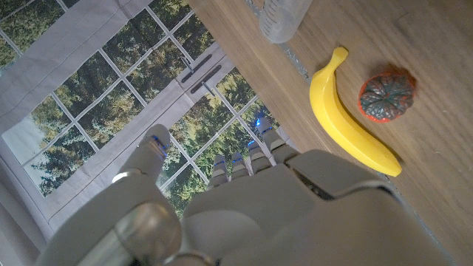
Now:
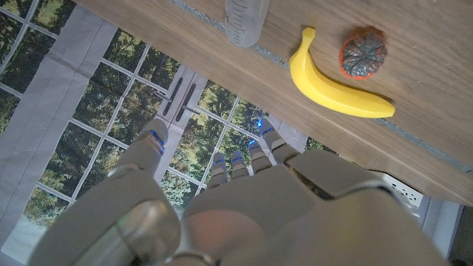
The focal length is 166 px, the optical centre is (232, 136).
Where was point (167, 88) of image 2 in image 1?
[194, 58]
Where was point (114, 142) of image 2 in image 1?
[128, 87]
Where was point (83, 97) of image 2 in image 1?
[118, 34]
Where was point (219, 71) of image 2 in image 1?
[247, 62]
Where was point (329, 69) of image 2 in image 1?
[349, 100]
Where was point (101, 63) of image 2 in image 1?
[144, 10]
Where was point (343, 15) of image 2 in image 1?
[381, 46]
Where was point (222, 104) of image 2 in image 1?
[239, 96]
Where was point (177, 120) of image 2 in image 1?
[191, 91]
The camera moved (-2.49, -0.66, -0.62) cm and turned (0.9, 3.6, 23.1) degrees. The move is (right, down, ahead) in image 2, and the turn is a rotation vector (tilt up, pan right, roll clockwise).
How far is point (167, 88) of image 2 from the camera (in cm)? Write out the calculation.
Match in image 1: (194, 58)
Lens distortion: small, but non-square pixels can throw off triangulation
Estimated depth ≈ 52.7 cm
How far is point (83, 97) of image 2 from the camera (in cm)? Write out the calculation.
Match in image 1: (118, 34)
Lens distortion: small, but non-square pixels can throw off triangulation
Estimated depth ≈ 51.3 cm
